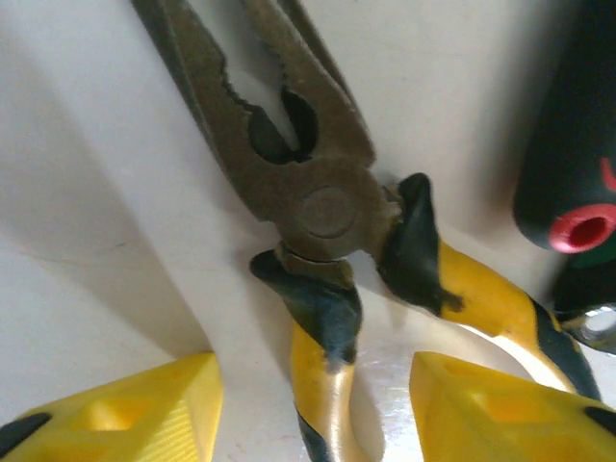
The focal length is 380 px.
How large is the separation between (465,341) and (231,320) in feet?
0.184

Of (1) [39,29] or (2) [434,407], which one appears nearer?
(1) [39,29]

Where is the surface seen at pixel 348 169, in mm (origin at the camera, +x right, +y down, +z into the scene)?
(6, -10, 61)

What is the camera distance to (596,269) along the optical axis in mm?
77

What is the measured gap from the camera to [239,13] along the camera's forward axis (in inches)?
2.16

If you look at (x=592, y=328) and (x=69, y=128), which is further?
(x=592, y=328)

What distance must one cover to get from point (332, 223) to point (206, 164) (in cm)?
2.4

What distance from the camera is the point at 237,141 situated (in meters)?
0.058

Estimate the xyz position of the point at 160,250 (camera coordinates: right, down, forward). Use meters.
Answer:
(-0.028, 0.004, 0.073)

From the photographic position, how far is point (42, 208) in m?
0.067

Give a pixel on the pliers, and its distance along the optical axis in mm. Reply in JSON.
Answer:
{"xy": [323, 207], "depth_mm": 63}

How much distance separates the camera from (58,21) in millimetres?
54

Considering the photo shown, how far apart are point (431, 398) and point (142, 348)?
6.3cm

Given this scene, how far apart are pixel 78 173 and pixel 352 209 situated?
0.047 meters

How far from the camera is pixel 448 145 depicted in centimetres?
6.7

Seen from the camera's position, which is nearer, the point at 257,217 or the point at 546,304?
the point at 257,217

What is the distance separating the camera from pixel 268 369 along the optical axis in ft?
0.294

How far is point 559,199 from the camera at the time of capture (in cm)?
6.0
